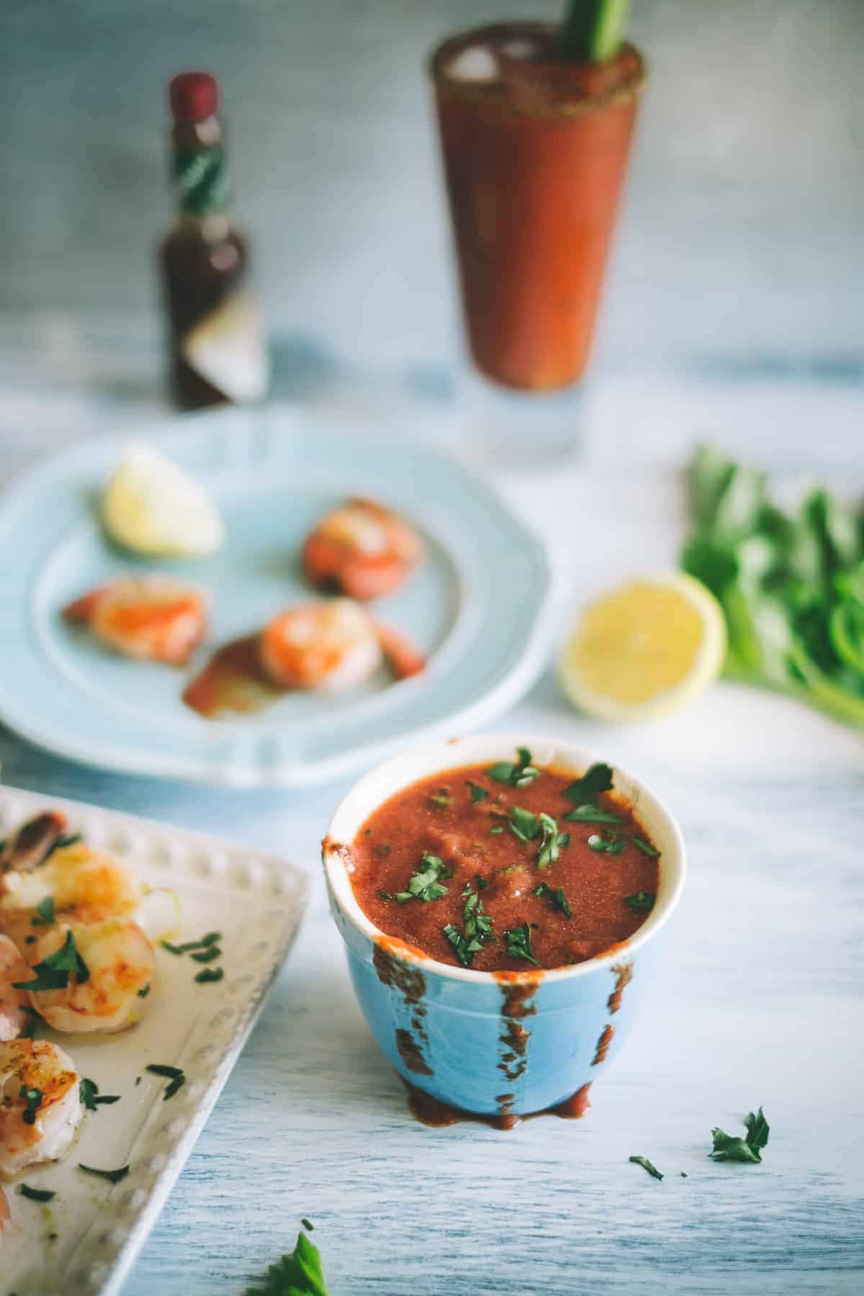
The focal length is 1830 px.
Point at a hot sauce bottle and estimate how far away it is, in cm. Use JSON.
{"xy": [206, 263], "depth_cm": 74.0}
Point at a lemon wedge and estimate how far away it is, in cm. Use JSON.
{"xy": [644, 648], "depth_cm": 63.7}
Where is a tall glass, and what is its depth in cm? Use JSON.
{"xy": [531, 194], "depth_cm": 69.2}
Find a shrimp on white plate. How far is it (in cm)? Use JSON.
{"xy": [330, 647], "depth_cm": 64.3}
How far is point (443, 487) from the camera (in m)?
0.733
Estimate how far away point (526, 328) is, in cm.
73.8
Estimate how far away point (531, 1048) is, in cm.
48.4
